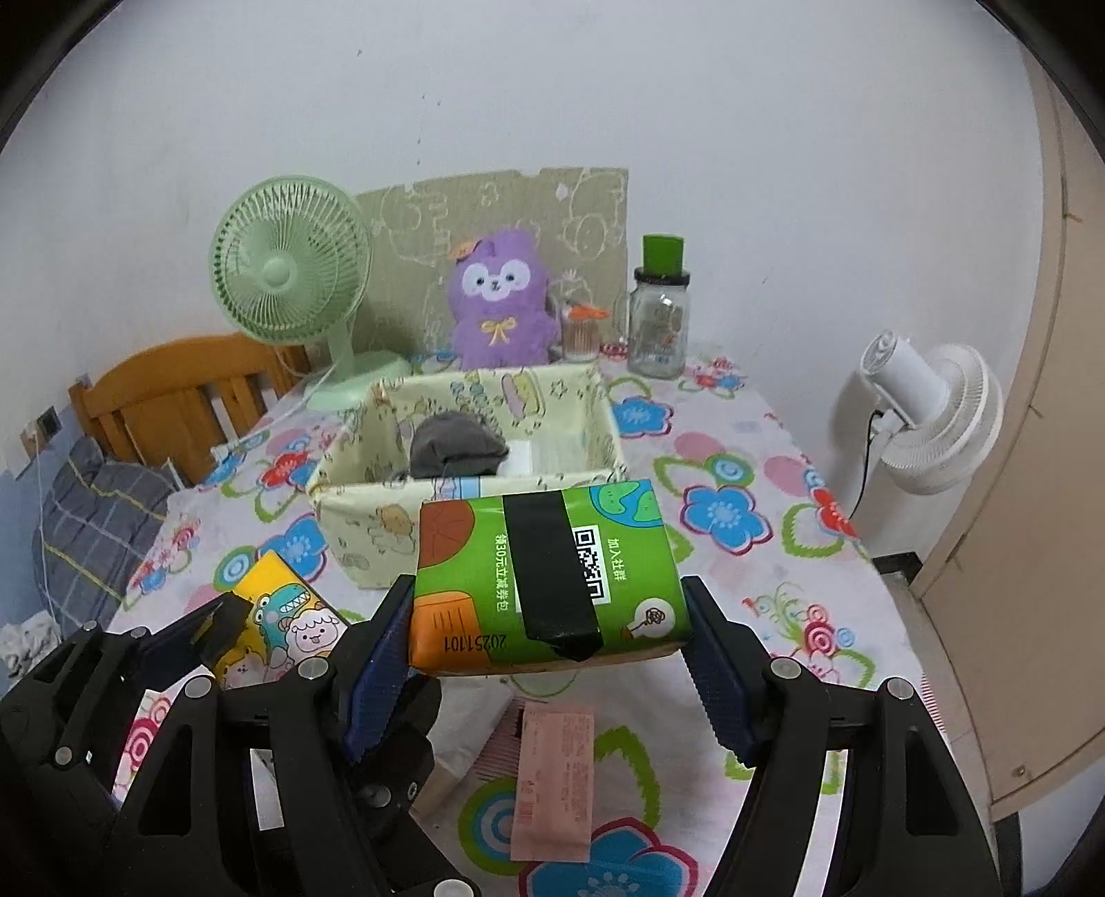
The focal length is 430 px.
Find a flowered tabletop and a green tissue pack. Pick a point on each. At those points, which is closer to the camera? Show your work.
Flowered tabletop: pixel (745, 496), depth ≈ 35.2 cm
Green tissue pack: pixel (546, 572), depth ≈ 10.7 cm
Compare the depths: 10.7 < 35.2
Closer: green tissue pack
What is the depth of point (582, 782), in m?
0.174
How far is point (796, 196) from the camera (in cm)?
48.3
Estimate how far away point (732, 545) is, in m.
0.308
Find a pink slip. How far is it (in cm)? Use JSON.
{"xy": [556, 786], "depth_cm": 17.2}
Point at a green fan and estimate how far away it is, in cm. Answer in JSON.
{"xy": [291, 268], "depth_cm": 36.7}
